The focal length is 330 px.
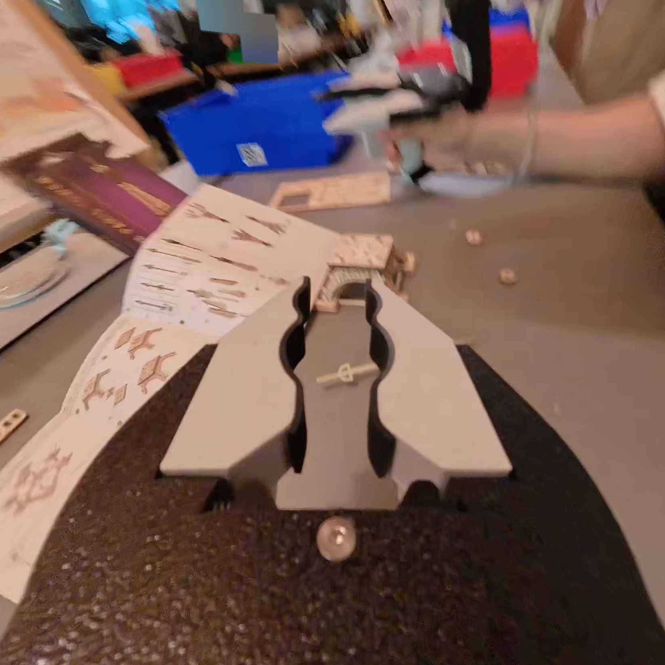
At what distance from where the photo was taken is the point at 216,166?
575 millimetres

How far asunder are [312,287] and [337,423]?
13.3cm

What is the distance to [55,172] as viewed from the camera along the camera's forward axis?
28.6 centimetres

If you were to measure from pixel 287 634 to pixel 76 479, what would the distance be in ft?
0.77

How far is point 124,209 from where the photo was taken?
0.30m

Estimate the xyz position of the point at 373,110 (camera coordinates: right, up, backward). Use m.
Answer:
(0.042, 0.223, -0.311)

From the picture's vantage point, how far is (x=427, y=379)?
0.08m

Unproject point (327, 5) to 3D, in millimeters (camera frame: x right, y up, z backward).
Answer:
(-48, 4071, -3800)

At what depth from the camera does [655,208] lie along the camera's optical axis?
330 millimetres

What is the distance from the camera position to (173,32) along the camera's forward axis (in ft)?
11.98

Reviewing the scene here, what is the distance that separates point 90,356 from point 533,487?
309 millimetres

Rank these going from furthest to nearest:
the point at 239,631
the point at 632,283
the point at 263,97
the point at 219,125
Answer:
the point at 263,97, the point at 219,125, the point at 632,283, the point at 239,631

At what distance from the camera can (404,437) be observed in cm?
7.0

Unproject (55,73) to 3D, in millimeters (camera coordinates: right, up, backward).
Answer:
(-285, 270, -328)

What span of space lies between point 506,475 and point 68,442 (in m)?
0.28

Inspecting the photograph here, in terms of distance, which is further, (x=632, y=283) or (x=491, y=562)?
(x=632, y=283)

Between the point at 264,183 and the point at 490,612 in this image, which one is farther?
the point at 264,183

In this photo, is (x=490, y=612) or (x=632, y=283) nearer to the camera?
(x=490, y=612)

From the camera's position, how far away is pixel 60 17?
15.447 feet

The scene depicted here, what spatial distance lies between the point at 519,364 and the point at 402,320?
15.0 centimetres

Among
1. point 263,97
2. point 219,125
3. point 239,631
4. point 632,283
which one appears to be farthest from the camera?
point 263,97

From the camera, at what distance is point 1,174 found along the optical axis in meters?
0.28

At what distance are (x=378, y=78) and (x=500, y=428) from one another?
0.41 metres
